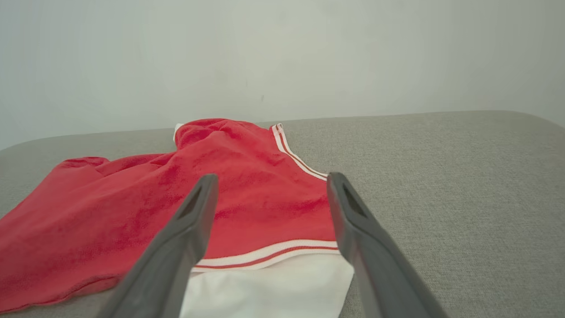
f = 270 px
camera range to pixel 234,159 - 11in
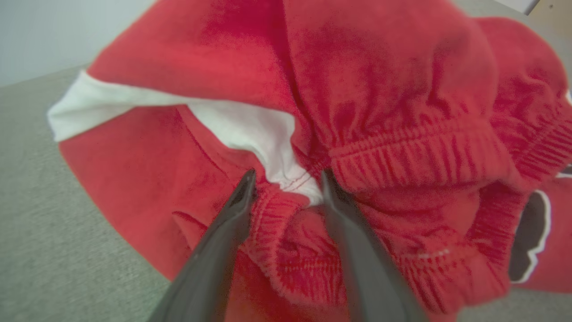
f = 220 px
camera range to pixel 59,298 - 4in
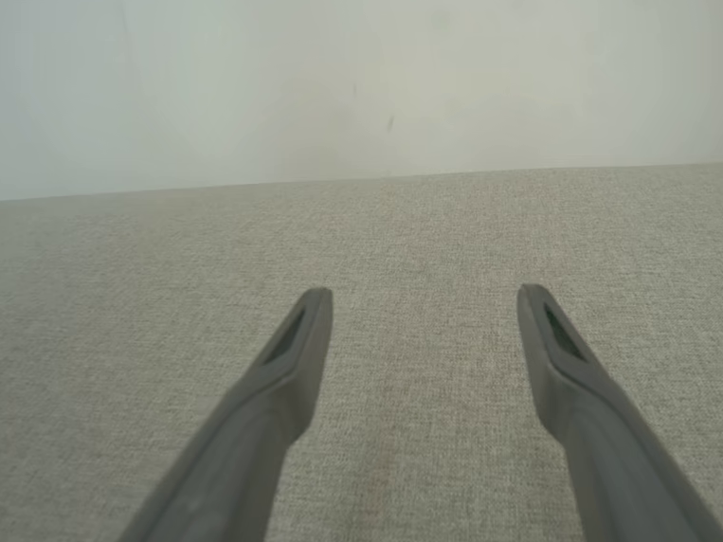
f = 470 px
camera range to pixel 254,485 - 3in
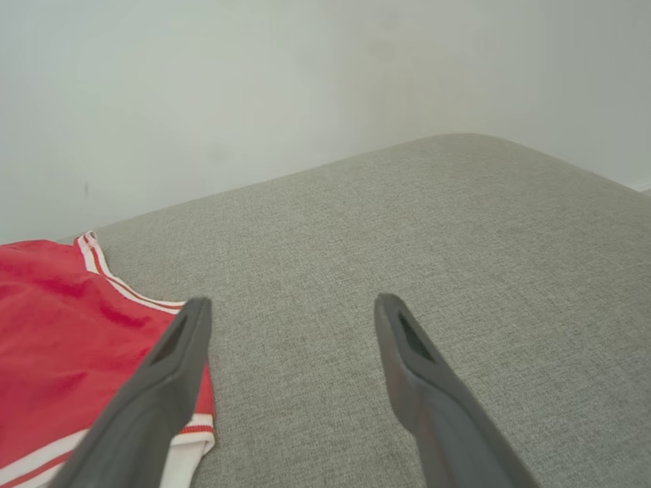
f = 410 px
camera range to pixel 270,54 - 21in
